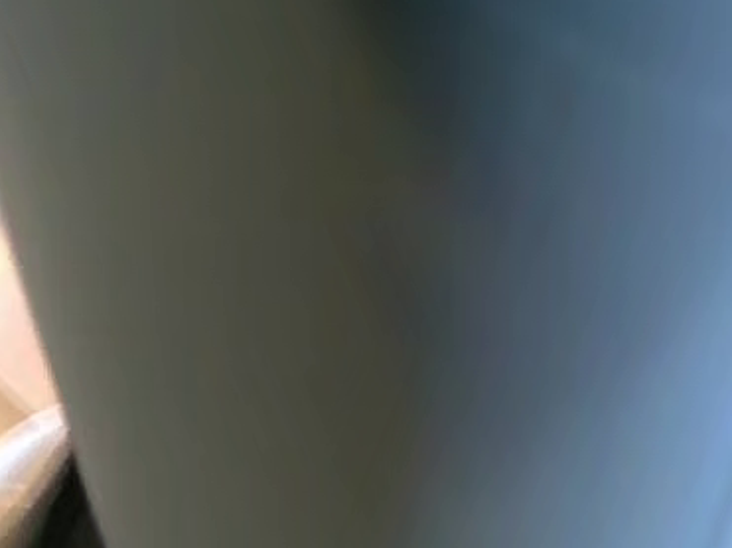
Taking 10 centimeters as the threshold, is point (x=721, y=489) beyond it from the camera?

nope

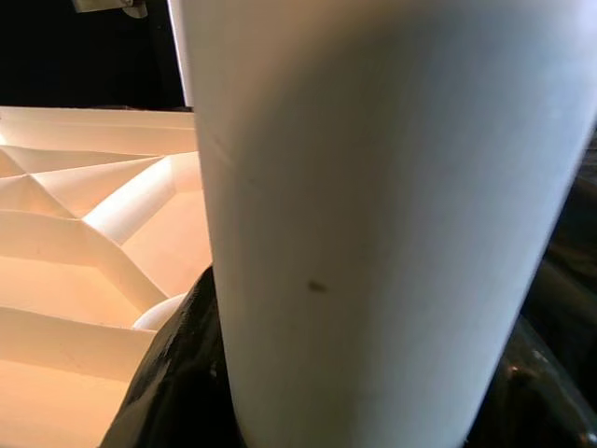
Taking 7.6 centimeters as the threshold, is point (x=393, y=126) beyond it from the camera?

nope

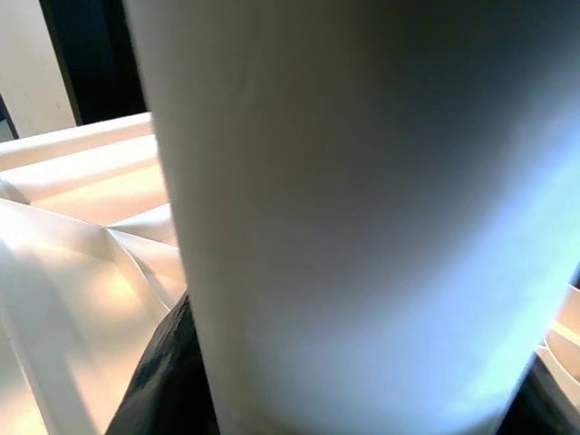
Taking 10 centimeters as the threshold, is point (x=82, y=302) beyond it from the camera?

yep

